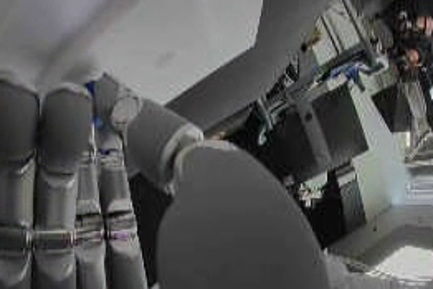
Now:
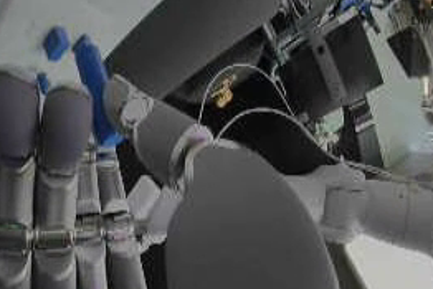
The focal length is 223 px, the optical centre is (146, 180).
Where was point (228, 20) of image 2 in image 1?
[222, 106]
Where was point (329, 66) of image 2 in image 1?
[316, 133]
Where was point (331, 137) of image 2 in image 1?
[314, 193]
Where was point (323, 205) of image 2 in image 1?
out of view
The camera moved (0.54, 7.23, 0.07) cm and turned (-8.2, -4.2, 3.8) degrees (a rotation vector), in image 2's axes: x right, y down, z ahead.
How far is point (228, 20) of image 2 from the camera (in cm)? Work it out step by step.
Same point in image 1: (222, 106)
Lens distortion: too large to triangulate
Depth ≈ 39.9 cm
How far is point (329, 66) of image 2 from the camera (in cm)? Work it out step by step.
Same point in image 1: (316, 133)
Lens distortion: too large to triangulate
Depth ≈ 80.1 cm
